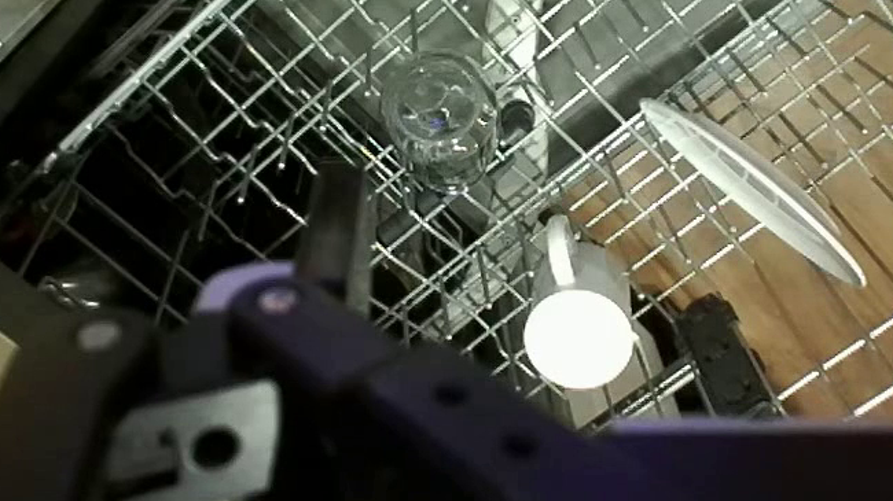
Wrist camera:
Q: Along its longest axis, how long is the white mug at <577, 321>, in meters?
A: 0.118 metres
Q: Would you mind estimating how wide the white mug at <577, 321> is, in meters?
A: 0.074 metres
